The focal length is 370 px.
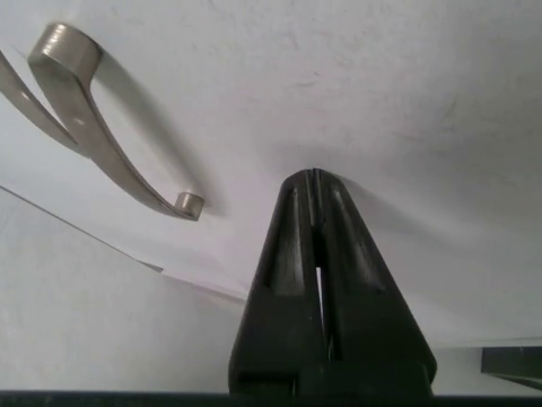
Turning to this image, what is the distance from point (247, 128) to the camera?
144 millimetres

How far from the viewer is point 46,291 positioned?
2.621ft

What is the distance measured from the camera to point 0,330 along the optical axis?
0.774 meters

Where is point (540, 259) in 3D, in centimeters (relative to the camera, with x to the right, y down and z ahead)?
(12.6, 2.6, 16.6)

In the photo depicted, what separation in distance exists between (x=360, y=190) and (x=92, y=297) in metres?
0.773

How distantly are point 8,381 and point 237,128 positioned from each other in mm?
850

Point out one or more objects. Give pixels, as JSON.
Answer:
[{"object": "handle", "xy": [107, 135]}]

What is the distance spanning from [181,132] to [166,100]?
2.2 centimetres

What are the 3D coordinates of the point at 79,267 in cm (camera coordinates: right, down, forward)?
(-41.4, 13.9, 81.2)

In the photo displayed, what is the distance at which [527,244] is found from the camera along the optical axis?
15.8 centimetres

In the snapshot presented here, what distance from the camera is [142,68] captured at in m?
0.133

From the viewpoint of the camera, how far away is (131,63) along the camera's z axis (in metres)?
0.133

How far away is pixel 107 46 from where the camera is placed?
0.426 ft

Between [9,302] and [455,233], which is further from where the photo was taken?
[9,302]

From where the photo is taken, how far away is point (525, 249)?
16.3cm

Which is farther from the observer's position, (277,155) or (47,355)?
(47,355)

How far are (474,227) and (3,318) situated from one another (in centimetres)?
92.8
